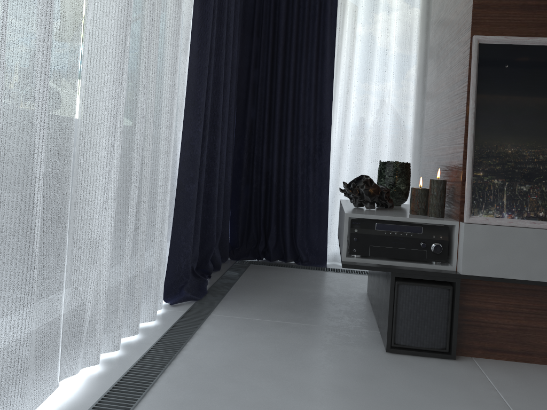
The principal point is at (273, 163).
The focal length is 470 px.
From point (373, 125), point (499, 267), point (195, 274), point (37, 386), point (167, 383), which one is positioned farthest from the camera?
point (373, 125)

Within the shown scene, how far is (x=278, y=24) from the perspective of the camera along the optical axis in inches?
132

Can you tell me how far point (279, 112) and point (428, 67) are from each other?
3.53 ft

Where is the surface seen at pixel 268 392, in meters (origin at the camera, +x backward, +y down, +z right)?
(-1.40, 0.68, -0.01)

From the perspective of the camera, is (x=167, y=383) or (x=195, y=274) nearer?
(x=167, y=383)

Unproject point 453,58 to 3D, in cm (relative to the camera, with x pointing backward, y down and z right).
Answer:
(-203, -45, 77)

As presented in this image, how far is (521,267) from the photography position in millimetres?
1701

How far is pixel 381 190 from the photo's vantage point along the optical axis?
2.11 m

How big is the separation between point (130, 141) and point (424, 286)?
3.88ft

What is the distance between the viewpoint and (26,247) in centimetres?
107

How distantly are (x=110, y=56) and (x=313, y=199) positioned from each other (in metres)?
2.09

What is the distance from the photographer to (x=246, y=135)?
10.8 feet

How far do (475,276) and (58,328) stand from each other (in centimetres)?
139

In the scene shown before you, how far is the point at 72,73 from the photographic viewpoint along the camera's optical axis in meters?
1.24

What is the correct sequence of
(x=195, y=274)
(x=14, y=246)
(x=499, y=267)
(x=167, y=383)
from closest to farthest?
(x=14, y=246) → (x=167, y=383) → (x=499, y=267) → (x=195, y=274)

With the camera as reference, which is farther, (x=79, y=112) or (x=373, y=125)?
(x=373, y=125)

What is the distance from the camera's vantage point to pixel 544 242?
169 centimetres

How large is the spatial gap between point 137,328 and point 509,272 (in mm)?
1373

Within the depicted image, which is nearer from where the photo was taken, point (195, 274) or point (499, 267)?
point (499, 267)

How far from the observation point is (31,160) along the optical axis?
1057mm

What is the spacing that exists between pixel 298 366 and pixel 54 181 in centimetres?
99

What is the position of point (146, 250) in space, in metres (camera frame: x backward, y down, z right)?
(-1.88, 0.35, -0.51)

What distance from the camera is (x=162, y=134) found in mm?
1900
